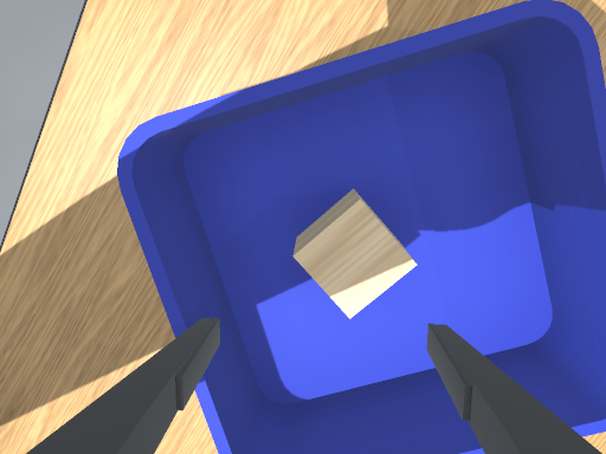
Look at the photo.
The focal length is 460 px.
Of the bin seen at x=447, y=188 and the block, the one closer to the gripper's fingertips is the block.
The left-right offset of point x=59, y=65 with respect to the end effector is one hundred forty-three millimetres left.
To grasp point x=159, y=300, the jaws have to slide left.
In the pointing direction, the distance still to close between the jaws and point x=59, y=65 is one hundred nine millimetres.
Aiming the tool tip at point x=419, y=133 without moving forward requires fifty-one millimetres right and seventy millimetres up.
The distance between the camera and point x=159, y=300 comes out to two hundred seventy-eight millimetres.
